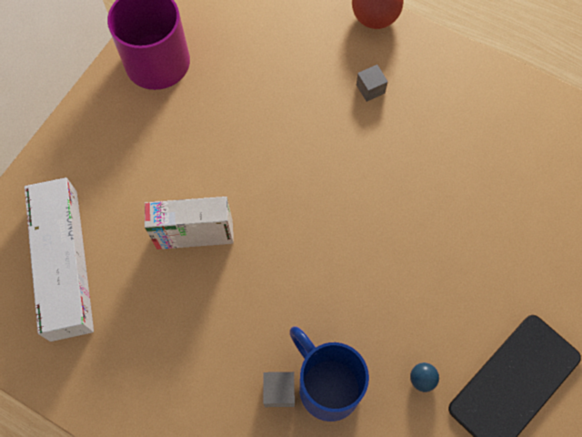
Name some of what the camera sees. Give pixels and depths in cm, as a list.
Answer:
- box (57,260): 77.3 cm

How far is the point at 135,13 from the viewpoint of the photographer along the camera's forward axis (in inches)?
34.54

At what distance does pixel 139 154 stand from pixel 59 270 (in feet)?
0.591

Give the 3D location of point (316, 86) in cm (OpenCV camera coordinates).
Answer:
(3.3, -16.9, 90.1)

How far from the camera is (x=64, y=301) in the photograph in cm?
75.6

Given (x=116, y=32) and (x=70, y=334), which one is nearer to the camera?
(x=70, y=334)

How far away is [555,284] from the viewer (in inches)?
31.63

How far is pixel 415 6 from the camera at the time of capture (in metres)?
1.771

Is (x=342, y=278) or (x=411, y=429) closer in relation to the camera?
(x=411, y=429)

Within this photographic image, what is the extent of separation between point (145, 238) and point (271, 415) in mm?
250

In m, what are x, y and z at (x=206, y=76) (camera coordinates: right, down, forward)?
(-0.108, -0.183, 0.907)

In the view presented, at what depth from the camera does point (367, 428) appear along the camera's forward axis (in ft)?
2.452

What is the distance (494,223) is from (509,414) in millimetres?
219

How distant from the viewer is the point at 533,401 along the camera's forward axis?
748 millimetres

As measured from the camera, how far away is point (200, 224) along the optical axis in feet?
2.487

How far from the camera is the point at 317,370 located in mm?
766
